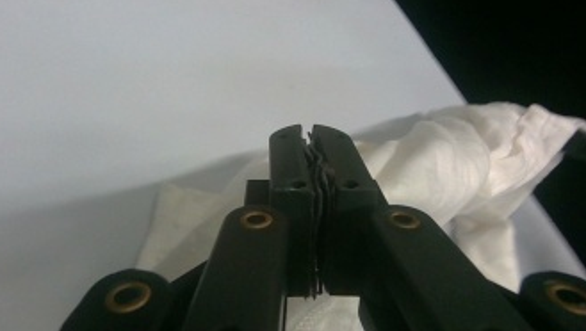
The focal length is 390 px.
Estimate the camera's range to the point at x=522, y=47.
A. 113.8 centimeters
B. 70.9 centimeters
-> B
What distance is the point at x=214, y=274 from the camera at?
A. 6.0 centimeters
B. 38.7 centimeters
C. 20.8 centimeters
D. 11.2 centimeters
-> A
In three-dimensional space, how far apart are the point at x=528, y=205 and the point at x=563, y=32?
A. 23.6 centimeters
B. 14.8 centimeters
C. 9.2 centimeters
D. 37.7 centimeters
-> D
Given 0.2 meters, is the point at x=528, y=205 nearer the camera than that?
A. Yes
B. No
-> B
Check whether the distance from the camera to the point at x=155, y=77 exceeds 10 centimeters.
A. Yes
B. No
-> A
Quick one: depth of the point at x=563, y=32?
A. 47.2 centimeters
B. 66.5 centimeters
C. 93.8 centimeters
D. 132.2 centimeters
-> B
